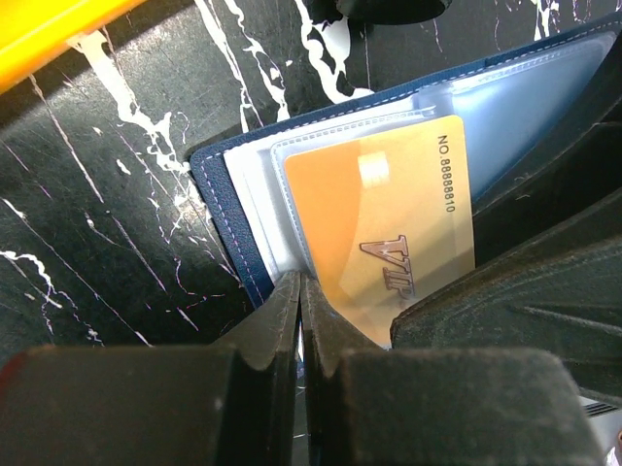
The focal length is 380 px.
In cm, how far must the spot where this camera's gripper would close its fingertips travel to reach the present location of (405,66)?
10.3

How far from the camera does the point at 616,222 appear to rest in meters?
0.087

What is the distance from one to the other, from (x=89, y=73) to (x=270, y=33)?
0.059 metres

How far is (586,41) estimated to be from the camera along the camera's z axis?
11.6 cm

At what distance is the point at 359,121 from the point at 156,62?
0.209 ft

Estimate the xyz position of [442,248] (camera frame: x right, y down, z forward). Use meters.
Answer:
(0.046, 0.004, 0.126)

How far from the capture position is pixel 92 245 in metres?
0.114

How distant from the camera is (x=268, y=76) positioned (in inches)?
5.20

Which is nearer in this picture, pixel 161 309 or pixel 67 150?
pixel 67 150

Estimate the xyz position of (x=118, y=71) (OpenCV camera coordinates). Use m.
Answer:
(-0.053, -0.047, 0.108)

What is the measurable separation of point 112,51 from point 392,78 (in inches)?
4.23

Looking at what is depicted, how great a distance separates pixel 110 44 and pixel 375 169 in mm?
84

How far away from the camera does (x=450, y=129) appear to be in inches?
4.33

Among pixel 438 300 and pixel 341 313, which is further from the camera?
pixel 341 313

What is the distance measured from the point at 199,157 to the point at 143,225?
28 millimetres

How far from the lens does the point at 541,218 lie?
11.8 centimetres

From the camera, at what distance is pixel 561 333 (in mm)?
106

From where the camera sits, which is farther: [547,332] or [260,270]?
[260,270]

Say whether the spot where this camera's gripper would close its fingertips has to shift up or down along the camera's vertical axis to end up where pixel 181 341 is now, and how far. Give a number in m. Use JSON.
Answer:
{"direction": "down", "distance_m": 0.019}

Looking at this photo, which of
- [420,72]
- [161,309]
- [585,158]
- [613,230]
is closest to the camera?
[613,230]

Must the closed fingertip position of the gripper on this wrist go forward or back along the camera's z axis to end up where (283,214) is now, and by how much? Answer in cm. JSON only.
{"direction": "back", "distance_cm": 1.8}

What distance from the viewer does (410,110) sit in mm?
120

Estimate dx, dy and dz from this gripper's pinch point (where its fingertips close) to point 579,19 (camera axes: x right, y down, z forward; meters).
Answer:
(0.167, -0.148, 0.076)

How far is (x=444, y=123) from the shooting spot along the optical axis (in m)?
0.109

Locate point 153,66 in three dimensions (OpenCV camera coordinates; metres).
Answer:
(-0.045, -0.051, 0.112)

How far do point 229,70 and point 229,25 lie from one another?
14 millimetres

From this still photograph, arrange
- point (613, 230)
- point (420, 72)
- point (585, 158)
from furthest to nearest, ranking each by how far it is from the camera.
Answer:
1. point (420, 72)
2. point (585, 158)
3. point (613, 230)
